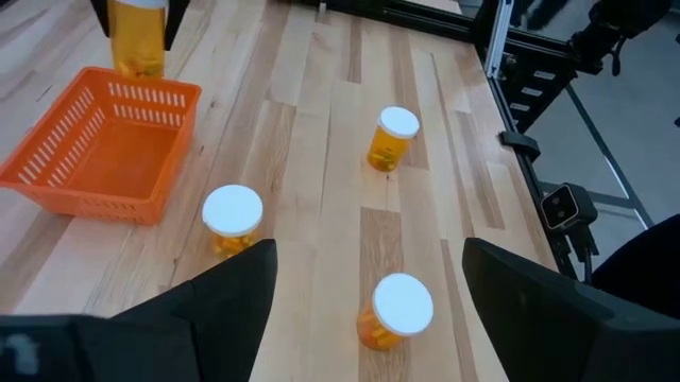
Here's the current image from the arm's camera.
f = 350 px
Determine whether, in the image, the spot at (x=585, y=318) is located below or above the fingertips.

Below.

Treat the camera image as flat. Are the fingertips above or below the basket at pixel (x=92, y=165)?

Below.

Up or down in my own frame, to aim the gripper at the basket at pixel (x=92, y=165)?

Down.

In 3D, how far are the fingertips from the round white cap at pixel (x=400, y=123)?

287 mm.

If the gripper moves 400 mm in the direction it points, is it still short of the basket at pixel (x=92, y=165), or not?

No.

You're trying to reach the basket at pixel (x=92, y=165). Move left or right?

Left.

